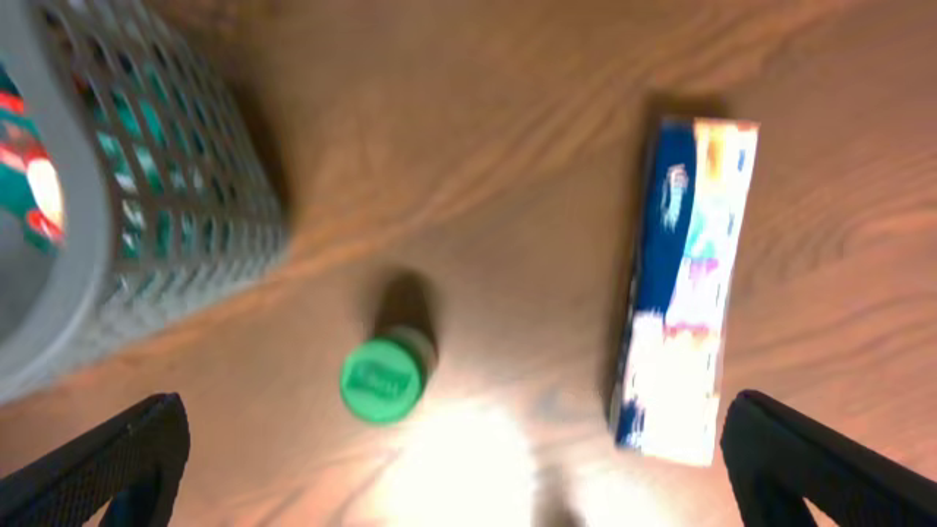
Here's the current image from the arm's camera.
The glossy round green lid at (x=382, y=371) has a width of 67mm.
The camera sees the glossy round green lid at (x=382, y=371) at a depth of 368mm.
